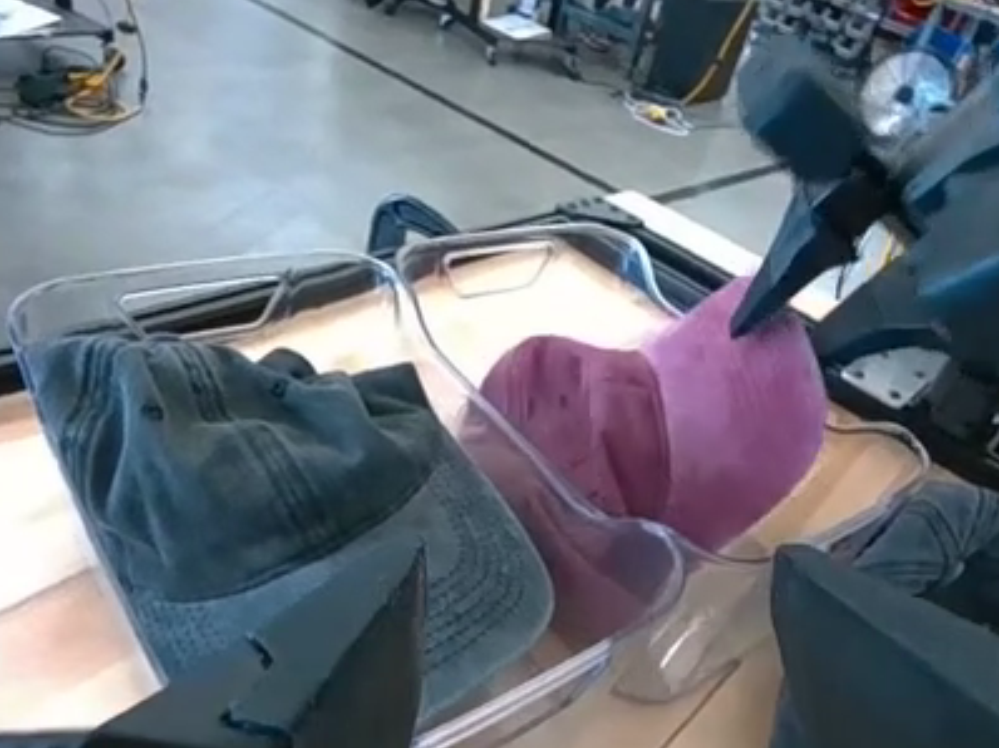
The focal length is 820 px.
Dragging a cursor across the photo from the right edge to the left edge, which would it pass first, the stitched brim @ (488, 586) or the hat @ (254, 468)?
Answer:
the stitched brim
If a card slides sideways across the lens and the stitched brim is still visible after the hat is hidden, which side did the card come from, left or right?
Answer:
left
